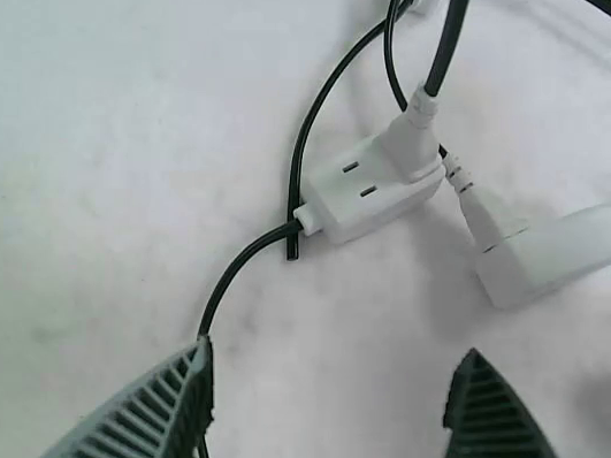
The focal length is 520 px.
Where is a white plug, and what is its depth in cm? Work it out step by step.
Location: (389, 173)
Opposite edges: (306, 233), (434, 134)
Span in the image = √((434 − 306)² + (233 − 134)²) = 162 px
Real span ≈ 5.5 cm
Distance from the camera = focal length × real span ÷ span in the image = 520 × 5.5 ÷ 162 = 17.7 cm
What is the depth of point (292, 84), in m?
0.228
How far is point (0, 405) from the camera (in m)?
0.193
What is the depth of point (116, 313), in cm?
20.1
